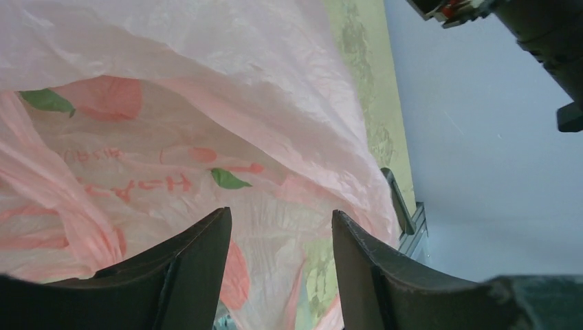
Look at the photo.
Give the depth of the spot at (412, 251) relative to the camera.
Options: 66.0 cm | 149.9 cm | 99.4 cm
66.0 cm
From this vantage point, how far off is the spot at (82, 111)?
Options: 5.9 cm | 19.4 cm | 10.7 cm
19.4 cm
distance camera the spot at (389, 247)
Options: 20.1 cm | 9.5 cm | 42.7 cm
9.5 cm
